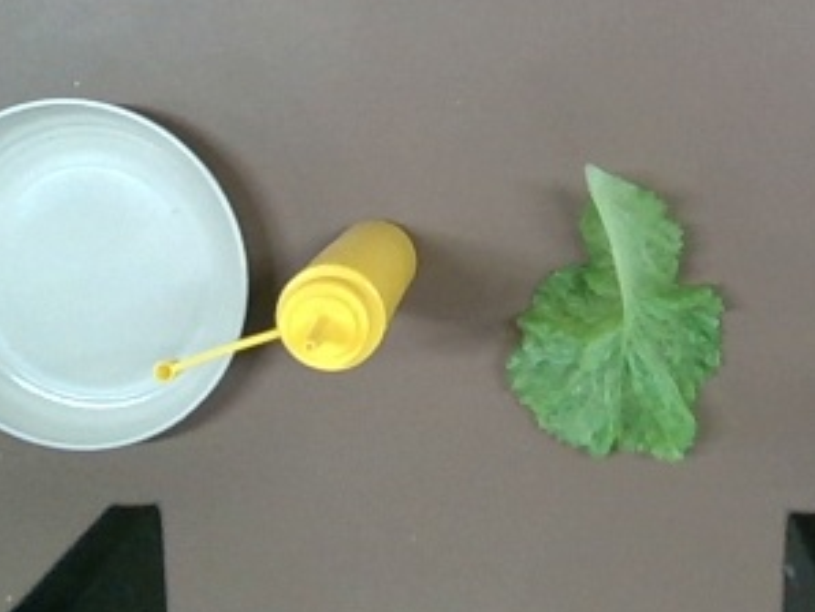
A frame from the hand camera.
1. How wide do my fingers need to spread to hold the lettuce?
109 millimeters
